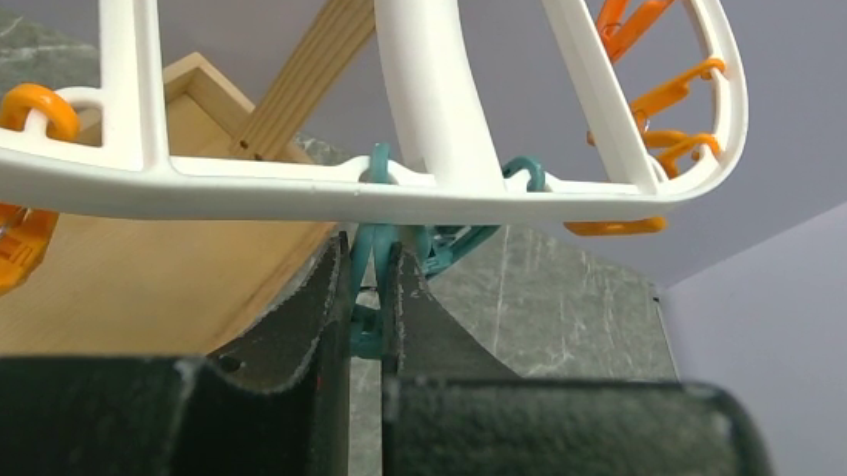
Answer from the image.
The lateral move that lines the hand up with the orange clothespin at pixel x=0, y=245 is 72mm to the left.
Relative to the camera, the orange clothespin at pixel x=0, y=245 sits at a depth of 116mm.
